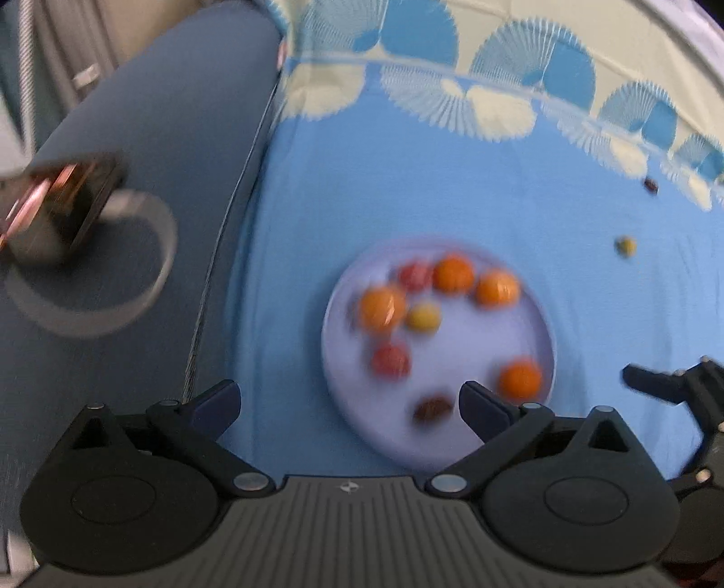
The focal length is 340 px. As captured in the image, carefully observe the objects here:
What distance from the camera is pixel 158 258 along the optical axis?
17.1 centimetres

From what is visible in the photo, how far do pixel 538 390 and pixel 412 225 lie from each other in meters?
0.203

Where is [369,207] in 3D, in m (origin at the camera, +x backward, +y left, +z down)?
(-0.349, -0.018, -0.100)

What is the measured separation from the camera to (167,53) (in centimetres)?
25.0

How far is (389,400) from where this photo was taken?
0.814ft

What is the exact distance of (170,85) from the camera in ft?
0.729

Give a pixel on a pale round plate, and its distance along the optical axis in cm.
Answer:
[461,343], 27.4 cm

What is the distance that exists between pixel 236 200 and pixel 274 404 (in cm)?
19.4

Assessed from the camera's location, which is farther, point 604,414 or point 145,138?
point 145,138

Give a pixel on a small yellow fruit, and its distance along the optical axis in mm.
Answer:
(626, 246), 332 mm

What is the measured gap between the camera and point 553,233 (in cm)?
34.7

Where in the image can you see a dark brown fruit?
[431, 409]

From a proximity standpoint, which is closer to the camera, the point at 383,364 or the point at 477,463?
the point at 477,463

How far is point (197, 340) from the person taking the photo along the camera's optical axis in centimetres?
22.4

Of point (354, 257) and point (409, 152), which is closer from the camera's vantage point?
point (354, 257)

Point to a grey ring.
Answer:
[91,271]

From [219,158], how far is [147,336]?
0.172 metres

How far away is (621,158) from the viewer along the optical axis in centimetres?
44.3

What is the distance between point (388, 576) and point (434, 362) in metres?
0.237

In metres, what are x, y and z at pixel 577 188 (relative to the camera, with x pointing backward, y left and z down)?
(-0.388, -0.326, -0.163)

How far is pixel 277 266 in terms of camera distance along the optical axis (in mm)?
300
